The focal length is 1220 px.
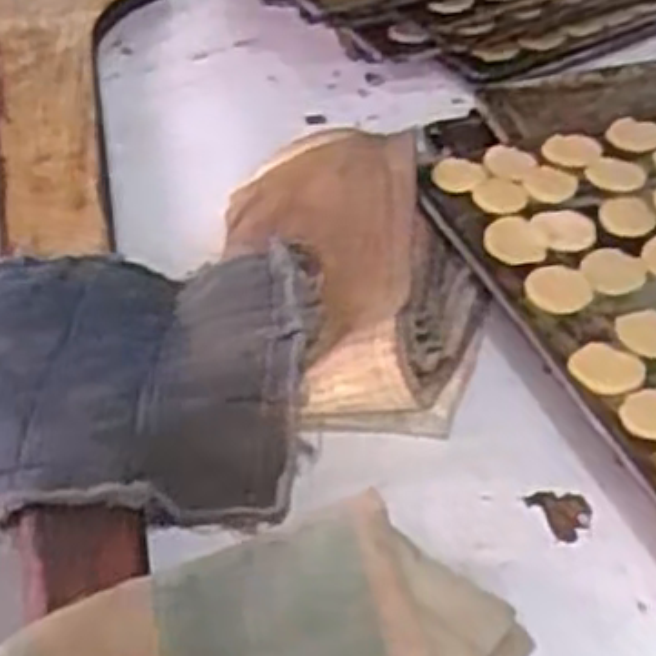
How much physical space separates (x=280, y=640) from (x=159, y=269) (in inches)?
10.57

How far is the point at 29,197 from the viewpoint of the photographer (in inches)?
28.64

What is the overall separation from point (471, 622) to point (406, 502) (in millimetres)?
82

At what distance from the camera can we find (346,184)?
26.48 inches

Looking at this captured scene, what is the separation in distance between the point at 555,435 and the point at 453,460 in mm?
50

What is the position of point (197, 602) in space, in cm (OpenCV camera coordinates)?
(-4.9, 10.3, 47.2)

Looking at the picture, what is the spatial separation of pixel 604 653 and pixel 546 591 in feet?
0.12

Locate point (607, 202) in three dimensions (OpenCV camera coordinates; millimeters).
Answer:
(149, -67, 647)

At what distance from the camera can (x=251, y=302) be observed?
61.8 cm

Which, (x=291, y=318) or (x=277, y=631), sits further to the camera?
(x=291, y=318)

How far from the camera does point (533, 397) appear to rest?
23.63 inches

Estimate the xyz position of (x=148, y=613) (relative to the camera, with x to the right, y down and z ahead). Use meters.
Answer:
(-0.067, 0.106, 0.467)

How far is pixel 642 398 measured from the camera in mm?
535

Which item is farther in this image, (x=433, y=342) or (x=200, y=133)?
(x=200, y=133)

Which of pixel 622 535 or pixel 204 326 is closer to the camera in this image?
pixel 622 535

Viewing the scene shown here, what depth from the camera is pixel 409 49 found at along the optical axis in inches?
32.65

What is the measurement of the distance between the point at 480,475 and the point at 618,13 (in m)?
0.44

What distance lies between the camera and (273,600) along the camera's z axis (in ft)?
1.54

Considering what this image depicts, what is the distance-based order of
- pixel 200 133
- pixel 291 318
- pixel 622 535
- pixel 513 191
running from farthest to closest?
pixel 200 133 → pixel 513 191 → pixel 291 318 → pixel 622 535

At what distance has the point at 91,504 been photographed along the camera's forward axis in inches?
20.66

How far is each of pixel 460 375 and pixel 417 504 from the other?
0.07 metres

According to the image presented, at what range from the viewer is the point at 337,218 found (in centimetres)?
66.1

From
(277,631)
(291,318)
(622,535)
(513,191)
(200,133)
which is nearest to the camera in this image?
(277,631)
